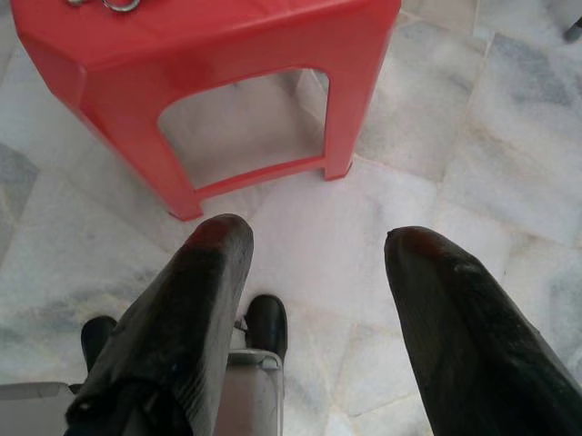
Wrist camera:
Operator: Determine whether the spot at (62, 282) or the spot at (112, 123) is closer to the camera.
Robot: spot at (112, 123)
Operator: Does the spot at (137, 34) appear deeper in the image than the spot at (214, 207)?
Robot: nope
Operator: Straight-line distance, the spot at (525, 223) to the spot at (62, 282)? Report lengths in millimetres.
Robot: 857
Operator: Tell me the distance from the camera to the spot at (525, 223). Report lengths in millimetres.
Robot: 686
Operator: What depth would a depth sensor at the camera report for the spot at (331, 339)? Report lengths in millimetres.
Robot: 641
Operator: Depth estimate for the spot at (527, 54), please. Report lengths in millimetres.
Robot: 728
Operator: In three-dimensional space, how far apart are the spot at (214, 207) and the spot at (331, 339)? Report lengths in millimetres.
Robot: 315
